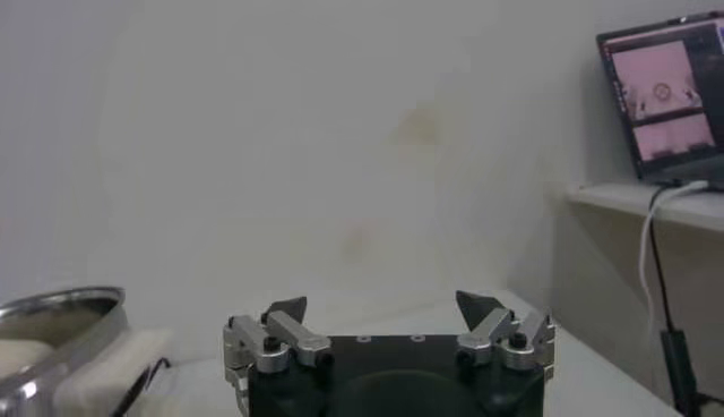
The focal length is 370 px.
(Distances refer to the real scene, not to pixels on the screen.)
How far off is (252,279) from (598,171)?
66.7 cm

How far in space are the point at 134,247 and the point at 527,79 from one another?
0.72 m

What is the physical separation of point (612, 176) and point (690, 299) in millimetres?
297

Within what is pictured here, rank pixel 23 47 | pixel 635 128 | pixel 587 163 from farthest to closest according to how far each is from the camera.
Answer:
1. pixel 587 163
2. pixel 635 128
3. pixel 23 47

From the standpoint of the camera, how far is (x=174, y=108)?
57.5 centimetres

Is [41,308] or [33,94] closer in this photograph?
[41,308]

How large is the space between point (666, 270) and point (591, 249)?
0.15 metres

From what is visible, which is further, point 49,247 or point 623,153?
point 623,153

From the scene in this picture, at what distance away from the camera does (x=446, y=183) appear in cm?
66.0

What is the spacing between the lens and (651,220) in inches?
19.19

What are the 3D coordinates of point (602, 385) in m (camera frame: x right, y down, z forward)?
(0.270, 0.193, 0.420)

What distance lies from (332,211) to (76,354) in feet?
1.37

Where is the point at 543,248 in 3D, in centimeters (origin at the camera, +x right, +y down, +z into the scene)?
(34.0, 6.3, 70.7)

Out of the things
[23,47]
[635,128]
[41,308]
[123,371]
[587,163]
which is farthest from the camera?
[587,163]

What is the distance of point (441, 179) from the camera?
25.88 inches

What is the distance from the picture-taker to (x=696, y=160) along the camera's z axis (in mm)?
613

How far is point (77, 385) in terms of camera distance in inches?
9.65

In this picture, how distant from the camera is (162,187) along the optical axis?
59.1 centimetres

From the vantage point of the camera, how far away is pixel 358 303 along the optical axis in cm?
67.1

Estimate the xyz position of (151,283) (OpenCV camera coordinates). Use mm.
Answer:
(-355, 113, 614)

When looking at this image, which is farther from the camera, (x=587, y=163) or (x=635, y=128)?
(x=587, y=163)

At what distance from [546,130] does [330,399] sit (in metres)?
0.68

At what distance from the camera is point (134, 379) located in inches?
10.16
